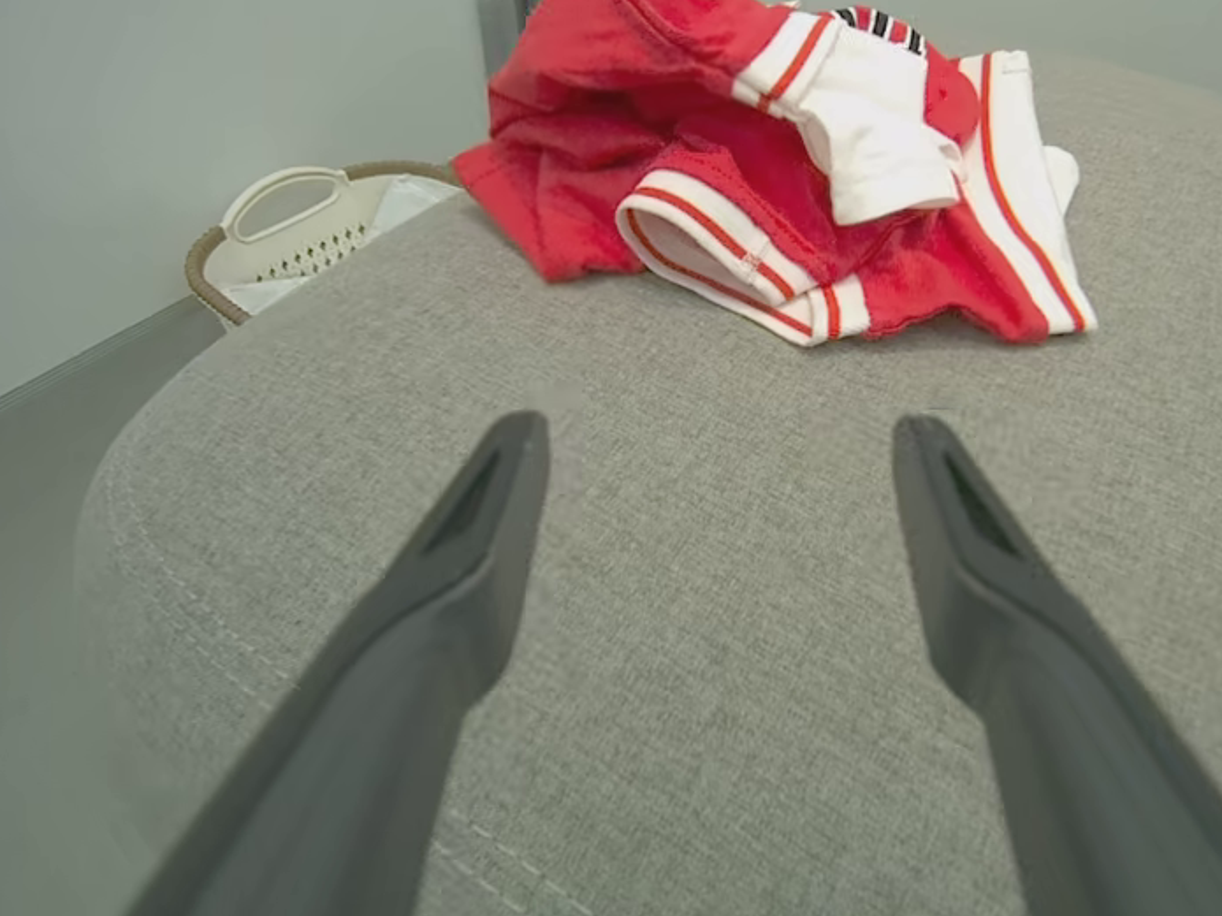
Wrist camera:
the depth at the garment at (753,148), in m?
0.259 m
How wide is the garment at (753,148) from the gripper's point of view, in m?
0.098 m
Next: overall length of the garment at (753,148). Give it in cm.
19.2 cm
